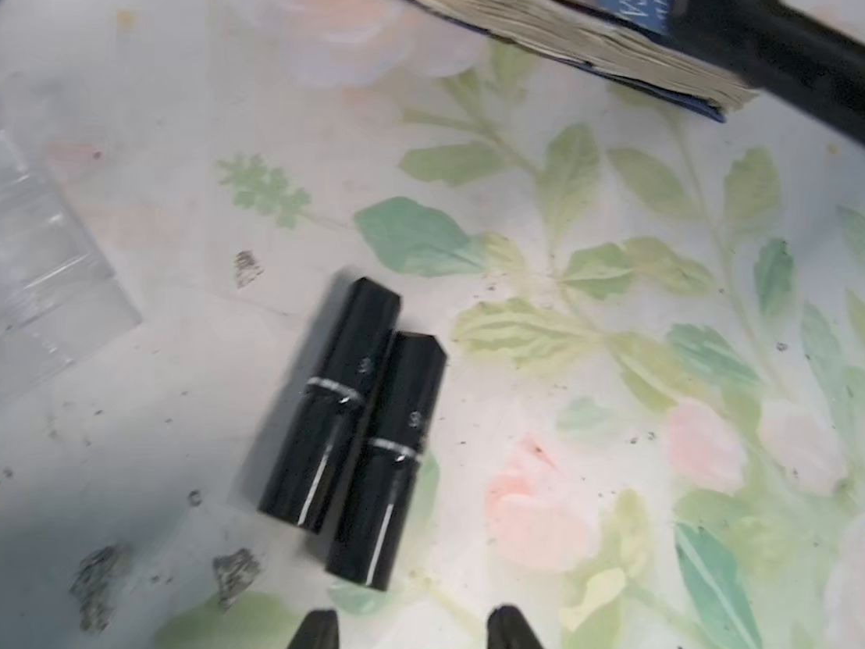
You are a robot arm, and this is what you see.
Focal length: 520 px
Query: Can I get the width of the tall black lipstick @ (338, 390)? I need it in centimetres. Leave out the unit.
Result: 2.0
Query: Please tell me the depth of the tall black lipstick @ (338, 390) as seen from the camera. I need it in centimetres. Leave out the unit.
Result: 16.3
